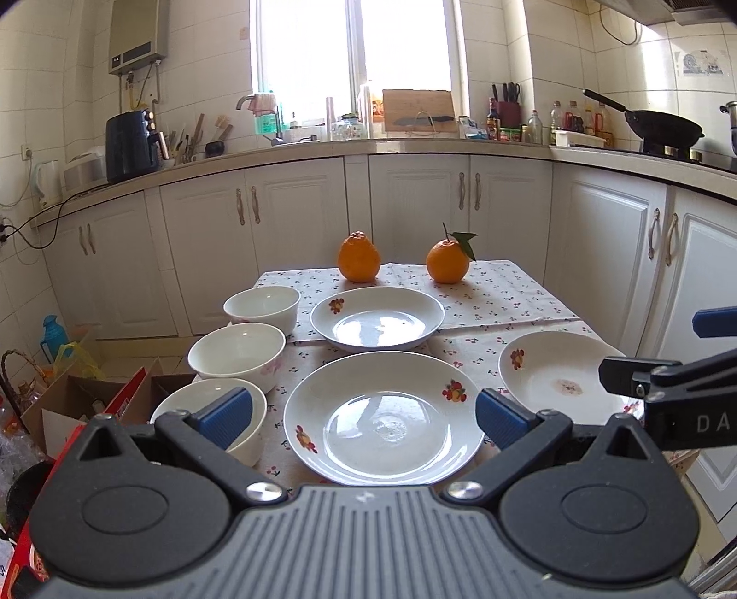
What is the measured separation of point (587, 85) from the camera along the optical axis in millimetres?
1168

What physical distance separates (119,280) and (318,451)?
4.935 ft

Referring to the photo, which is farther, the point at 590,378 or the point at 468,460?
the point at 590,378

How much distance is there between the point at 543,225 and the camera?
1266mm

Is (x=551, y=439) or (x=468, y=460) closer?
(x=551, y=439)

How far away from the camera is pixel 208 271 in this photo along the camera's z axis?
129.6 centimetres

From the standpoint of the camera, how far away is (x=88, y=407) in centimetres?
79.2

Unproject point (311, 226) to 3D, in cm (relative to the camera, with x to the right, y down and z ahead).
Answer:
(-20.1, -30.7, 124.8)

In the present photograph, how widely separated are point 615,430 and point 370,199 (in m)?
1.222

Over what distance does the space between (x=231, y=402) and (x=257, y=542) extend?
0.079 m

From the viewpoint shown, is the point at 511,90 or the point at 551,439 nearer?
the point at 551,439

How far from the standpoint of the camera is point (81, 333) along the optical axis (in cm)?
132.0

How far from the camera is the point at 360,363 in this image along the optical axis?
363 millimetres

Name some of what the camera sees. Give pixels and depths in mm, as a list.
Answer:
- green leaf (465, 243): 592 mm

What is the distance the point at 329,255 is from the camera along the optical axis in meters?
1.299

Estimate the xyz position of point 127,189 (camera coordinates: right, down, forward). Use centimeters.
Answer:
(-96.5, -48.7, 108.6)

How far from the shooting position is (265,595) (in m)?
0.034

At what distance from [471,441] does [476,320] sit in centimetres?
27.0
